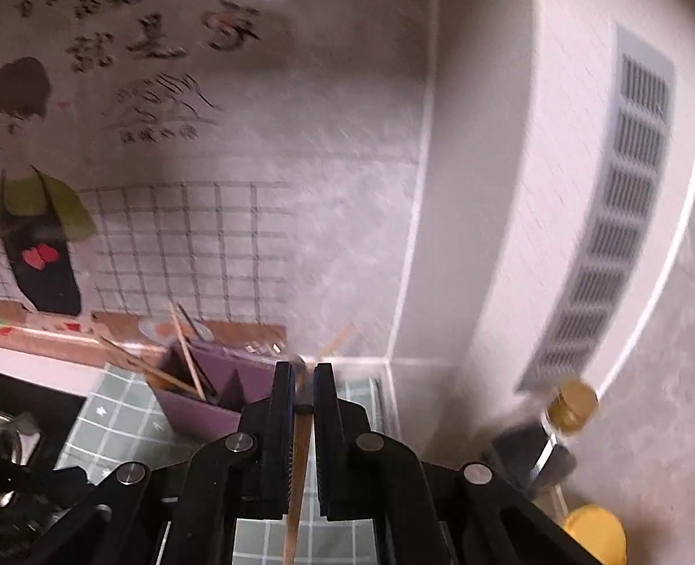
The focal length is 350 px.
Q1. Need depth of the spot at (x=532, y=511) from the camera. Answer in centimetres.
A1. Looks like 5.3 cm.

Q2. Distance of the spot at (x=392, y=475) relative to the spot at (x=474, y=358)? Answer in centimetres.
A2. It comes to 20.2 cm.

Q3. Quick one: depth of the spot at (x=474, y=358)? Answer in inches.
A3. 9.8 in or so.

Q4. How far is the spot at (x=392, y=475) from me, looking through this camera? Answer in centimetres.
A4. Depth: 6.7 cm.

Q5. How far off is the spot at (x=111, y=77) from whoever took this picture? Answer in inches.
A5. Maybe 10.9 in.

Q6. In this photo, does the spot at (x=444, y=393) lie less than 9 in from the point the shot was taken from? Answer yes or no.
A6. no

